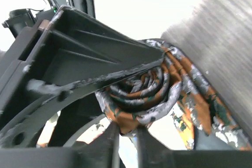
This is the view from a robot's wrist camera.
The depth of the coil near [137, 92] is 5 in.
